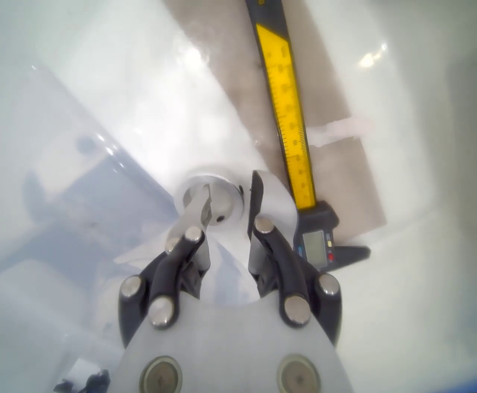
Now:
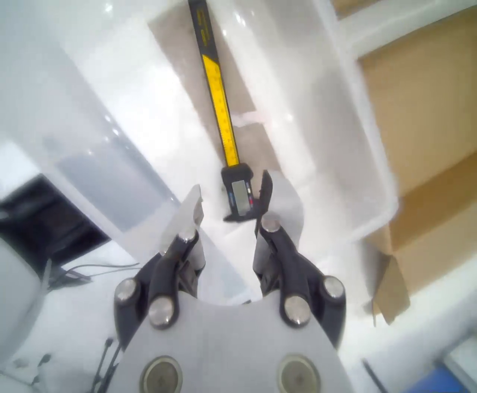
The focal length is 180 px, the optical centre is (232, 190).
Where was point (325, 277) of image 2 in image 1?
on the gripper
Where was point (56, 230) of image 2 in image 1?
hidden
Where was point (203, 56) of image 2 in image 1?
[259, 29]
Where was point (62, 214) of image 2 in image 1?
hidden
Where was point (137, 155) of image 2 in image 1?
[165, 197]
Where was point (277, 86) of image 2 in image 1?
[393, 70]
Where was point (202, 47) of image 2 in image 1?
[256, 8]
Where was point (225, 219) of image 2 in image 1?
hidden
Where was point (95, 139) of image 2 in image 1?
[108, 180]
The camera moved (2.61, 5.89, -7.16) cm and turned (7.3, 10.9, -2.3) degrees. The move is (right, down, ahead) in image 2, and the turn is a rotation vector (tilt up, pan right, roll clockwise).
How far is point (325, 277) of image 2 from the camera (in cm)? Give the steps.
Match in image 1: it moves with the camera, so can't triangulate
Estimated depth ≈ 6.9 cm
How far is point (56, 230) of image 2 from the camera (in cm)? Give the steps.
Match in image 1: hidden, so can't triangulate
Estimated depth ≈ 59.4 cm
